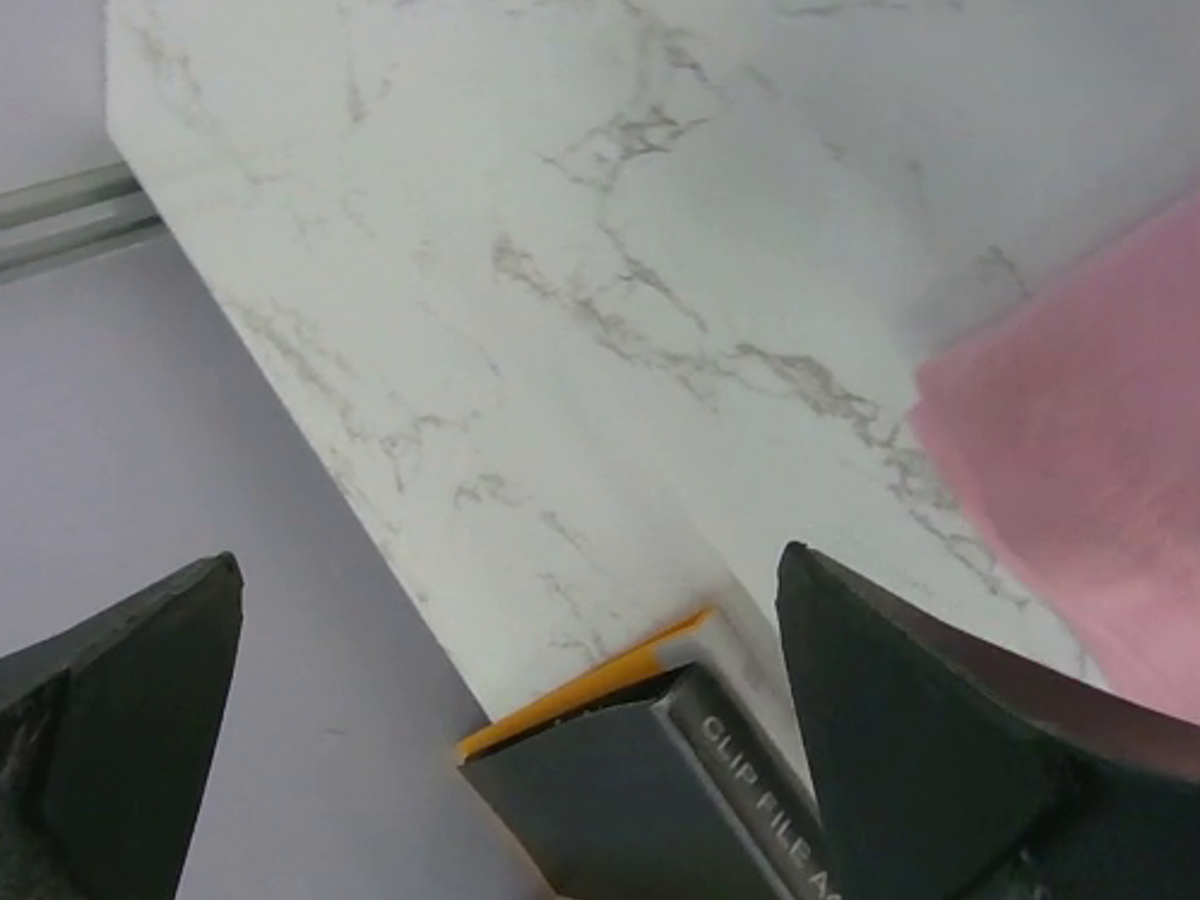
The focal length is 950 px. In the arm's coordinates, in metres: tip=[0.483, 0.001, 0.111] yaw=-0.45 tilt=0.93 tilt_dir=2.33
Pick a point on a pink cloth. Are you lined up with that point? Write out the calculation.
Pink cloth: pixel (1097, 429)
Where the gripper would land if it went straight down: (834, 394)
Error right in the image ≈ 0.048 m
Error up in the image ≈ 0.014 m, after correcting for the viewing angle (in raw pixels, the point is below the landing spot)
Image right, in the arm's axes = (cos(yaw), sin(yaw)) = (cos(-0.45), sin(-0.45)) = (0.900, -0.435)
Image up, in the arm's axes = (-sin(yaw), cos(yaw)) = (0.435, 0.900)
Move = error right · image right + error up · image up = 0.048 · (0.900, -0.435) + 0.014 · (0.435, 0.900) = (0.049, -0.008) m
Target = tip + move = (0.483, 0.001) + (0.049, -0.008) = (0.532, -0.007) m
Length of the move = √(0.049² + (-0.008)²) = 0.050 m
Lined up (within 0.02 m)? 0.050 ≥ 0.02, so no
